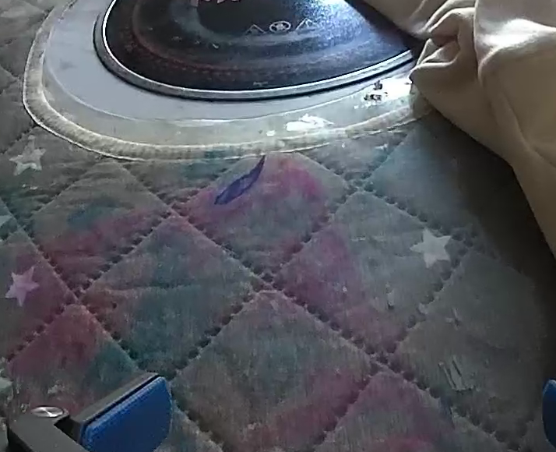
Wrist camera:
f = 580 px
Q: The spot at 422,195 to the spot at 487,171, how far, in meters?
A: roughly 0.031 meters
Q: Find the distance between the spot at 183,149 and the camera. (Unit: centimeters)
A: The depth is 25.6 centimeters.
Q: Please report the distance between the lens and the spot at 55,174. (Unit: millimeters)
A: It's roughly 257 millimeters from the lens.
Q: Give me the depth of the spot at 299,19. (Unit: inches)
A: Approximately 12.6 inches.
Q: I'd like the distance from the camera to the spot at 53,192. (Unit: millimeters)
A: Roughly 250 millimeters from the viewpoint.
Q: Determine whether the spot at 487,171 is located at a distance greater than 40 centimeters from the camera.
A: No
